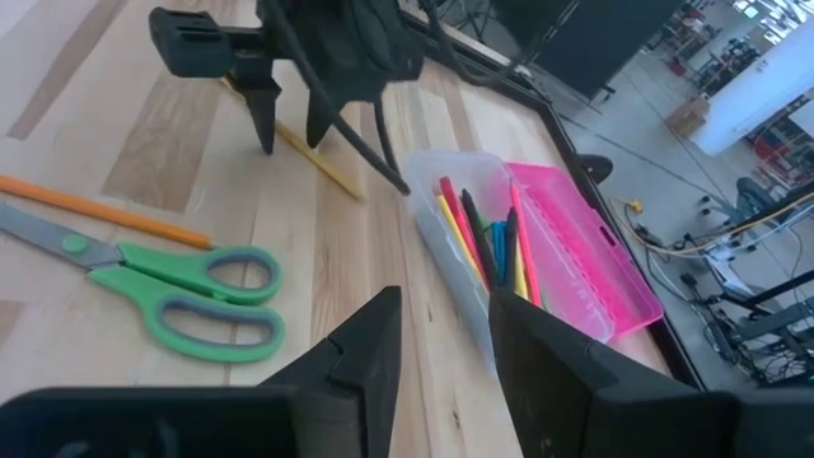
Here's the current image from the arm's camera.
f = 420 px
**Question:** How far do the arm's fingertips sit from the scissors? Give it in inches. Digits only.
**Answer:** 7.4

